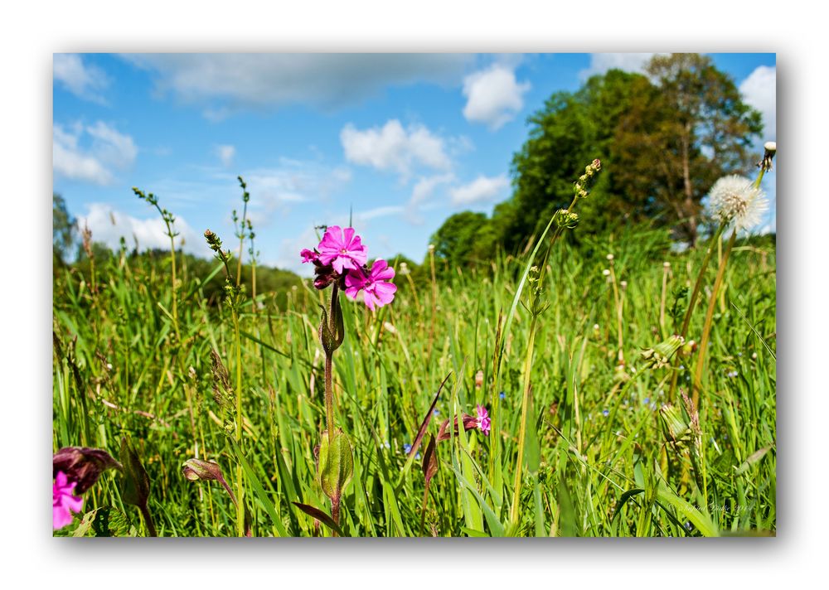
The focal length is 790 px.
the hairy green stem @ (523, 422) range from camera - 486mm
